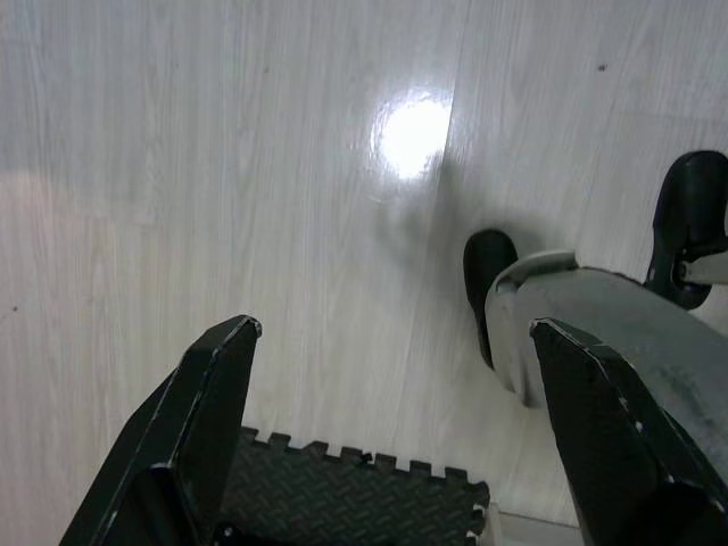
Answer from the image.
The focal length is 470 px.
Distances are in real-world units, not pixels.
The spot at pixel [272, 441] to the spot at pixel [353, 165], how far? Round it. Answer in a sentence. The Euclidean distance from the spot at pixel [272, 441] to the spot at pixel [353, 165] measures 17 inches.
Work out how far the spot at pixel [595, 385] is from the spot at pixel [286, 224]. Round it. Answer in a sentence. The distance from the spot at pixel [595, 385] to the spot at pixel [286, 224] is 24 inches.
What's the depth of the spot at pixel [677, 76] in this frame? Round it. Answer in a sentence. Seen from the camera, the spot at pixel [677, 76] lies at a depth of 21 inches.
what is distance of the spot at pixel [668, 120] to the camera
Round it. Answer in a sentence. The spot at pixel [668, 120] appears at a camera distance of 22 inches.
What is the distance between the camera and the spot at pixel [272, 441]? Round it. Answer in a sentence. The camera's distance to the spot at pixel [272, 441] comes out to 28 inches.
